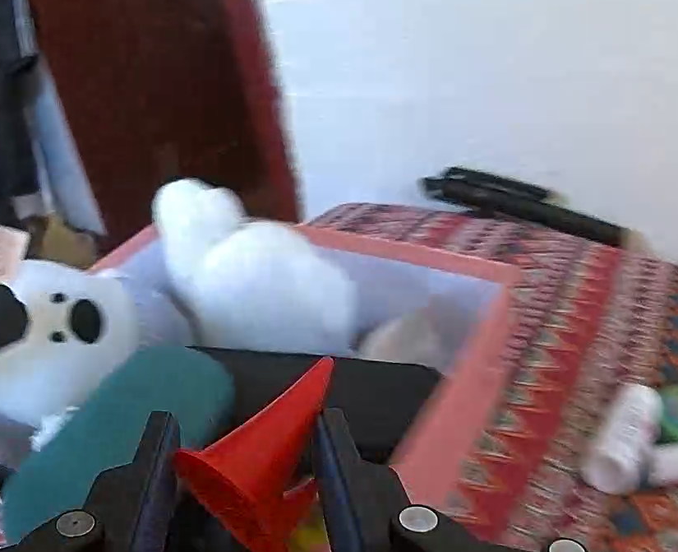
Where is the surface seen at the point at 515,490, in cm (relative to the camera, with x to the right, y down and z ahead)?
(13.5, 15.2, 33.2)

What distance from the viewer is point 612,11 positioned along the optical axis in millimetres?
508

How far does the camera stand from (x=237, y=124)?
1950 mm

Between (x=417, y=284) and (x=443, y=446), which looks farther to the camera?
(x=417, y=284)

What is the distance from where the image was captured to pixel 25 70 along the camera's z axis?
130.6 cm

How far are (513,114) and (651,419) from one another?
0.480m

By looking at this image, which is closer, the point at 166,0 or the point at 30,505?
the point at 30,505

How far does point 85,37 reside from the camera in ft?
4.636

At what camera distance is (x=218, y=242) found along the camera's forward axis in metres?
0.394

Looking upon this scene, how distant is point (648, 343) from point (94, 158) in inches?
67.41

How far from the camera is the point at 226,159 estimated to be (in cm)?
196.6

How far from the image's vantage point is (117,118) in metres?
1.604

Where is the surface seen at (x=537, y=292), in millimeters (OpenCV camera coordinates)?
(217, 16, 522)

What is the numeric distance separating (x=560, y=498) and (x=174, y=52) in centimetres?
183.4

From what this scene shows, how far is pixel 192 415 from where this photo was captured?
0.847 feet

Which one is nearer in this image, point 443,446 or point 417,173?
point 443,446

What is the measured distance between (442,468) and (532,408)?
14.0 cm

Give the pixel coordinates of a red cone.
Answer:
[258, 466]
